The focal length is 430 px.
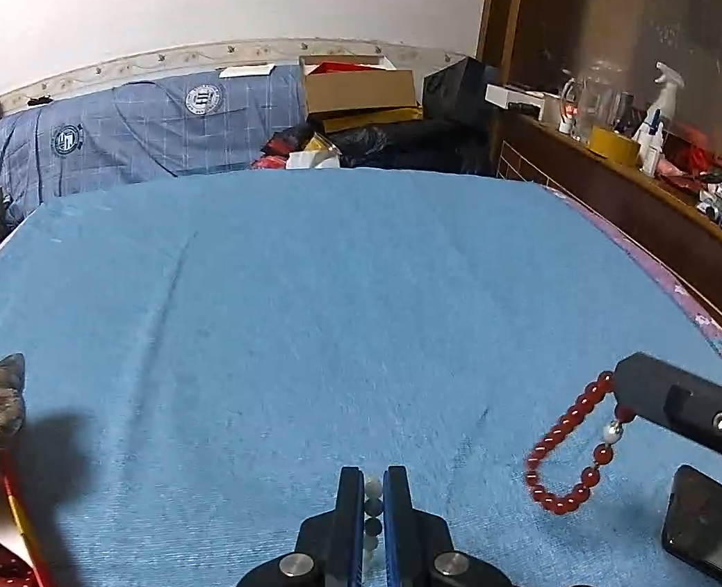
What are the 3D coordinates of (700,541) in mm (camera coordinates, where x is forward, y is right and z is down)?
(162, 205, 136)

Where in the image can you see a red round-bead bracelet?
(568, 457)

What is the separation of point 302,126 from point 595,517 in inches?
53.33

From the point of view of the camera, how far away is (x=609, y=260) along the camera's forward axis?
47.2 cm

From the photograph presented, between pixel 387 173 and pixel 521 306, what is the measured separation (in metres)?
0.343

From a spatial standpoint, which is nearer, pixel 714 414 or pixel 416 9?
pixel 714 414

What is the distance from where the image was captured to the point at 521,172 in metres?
1.106

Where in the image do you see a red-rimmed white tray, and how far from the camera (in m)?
[31, 556], 0.125 m

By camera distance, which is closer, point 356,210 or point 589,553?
point 589,553

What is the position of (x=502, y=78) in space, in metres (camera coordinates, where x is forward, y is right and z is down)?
(1.263, 0.460, -0.746)

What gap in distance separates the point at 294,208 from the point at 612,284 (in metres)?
0.375

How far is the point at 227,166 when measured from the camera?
56.29 inches

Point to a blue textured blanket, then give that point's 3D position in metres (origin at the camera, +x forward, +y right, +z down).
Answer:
(377, 292), at (0.363, 0.014, -0.001)

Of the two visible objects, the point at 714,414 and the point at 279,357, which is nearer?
the point at 714,414

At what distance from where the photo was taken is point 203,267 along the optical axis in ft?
1.241

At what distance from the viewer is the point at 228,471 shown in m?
0.204

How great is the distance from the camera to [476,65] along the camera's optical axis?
133.6cm

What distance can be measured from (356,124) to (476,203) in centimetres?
81.6

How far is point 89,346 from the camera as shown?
0.912 ft

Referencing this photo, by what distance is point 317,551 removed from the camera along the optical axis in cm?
7.8
